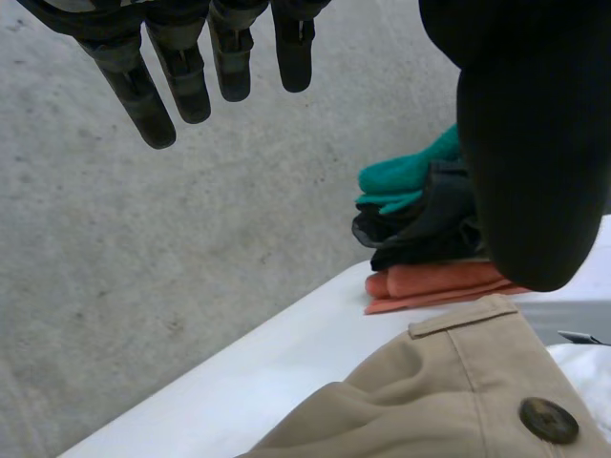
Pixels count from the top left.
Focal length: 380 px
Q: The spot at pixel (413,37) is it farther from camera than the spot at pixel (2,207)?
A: yes
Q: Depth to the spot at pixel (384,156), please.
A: The spot at pixel (384,156) sits about 102.5 cm away.
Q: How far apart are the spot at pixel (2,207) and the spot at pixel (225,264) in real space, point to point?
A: The distance is about 32.7 cm.
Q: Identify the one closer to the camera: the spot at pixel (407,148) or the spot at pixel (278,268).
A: I'd say the spot at pixel (278,268).
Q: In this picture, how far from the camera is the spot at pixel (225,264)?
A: Close to 67.1 cm.
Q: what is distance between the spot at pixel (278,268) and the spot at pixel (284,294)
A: Close to 5.2 cm.
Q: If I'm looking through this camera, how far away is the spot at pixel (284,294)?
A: Roughly 73.7 cm.
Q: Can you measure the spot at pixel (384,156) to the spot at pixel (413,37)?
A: I'd say 52.6 cm.
